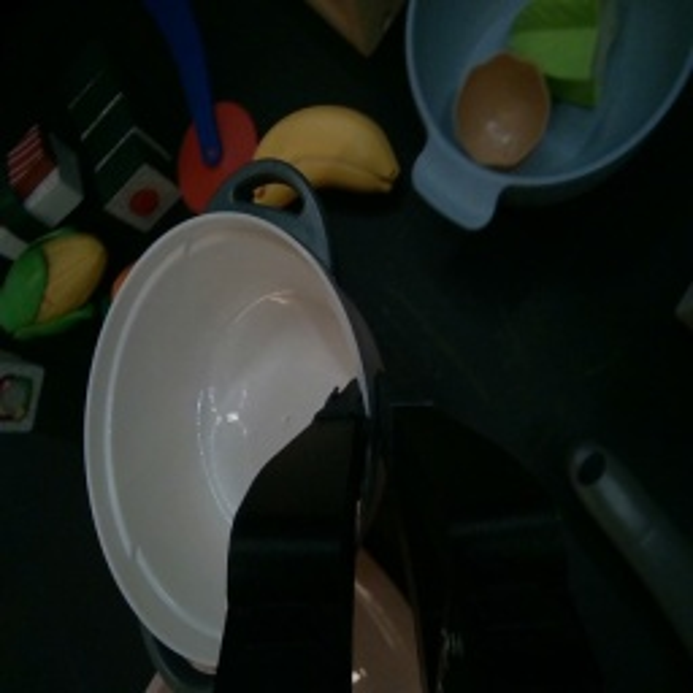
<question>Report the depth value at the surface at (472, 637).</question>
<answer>6.7 centimetres</answer>
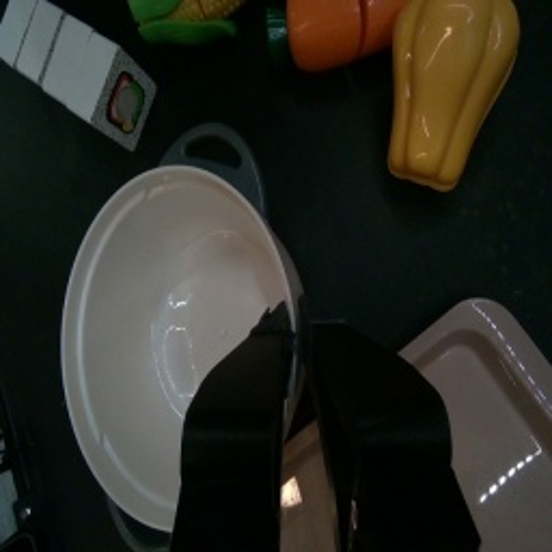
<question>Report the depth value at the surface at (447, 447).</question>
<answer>7.1 centimetres</answer>
